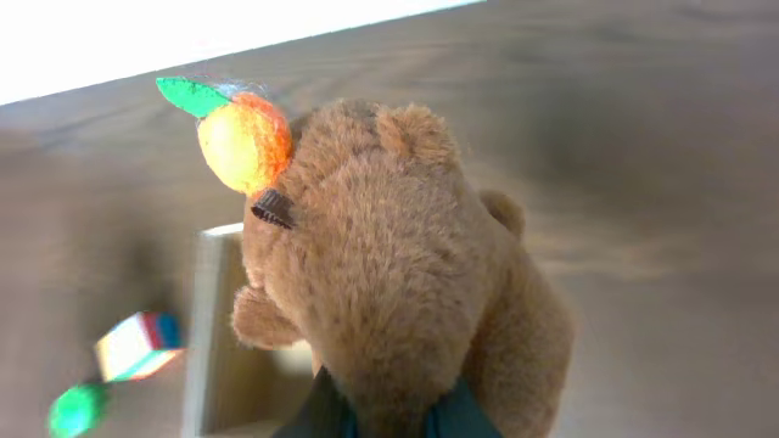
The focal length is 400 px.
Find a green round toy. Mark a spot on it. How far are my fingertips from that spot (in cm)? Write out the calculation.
Where the fingertips would meet: at (385, 362), depth ≈ 9.5 cm
Green round toy: at (77, 408), depth ≈ 45.5 cm
Forward = object depth - fingertip depth = 45.5 - 9.5 = 36.0 cm
Right of the fingertips ≈ -35.9 cm
Down from the fingertips ≈ 18.7 cm
Straight-line distance = √(forward² + right² + down²) = √(36.0² + (-35.9)² + 18.7²) = 54.2 cm
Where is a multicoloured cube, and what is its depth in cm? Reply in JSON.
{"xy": [139, 346], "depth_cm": 42.5}
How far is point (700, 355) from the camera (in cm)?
32.3
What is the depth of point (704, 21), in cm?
40.5
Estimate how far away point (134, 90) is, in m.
0.643
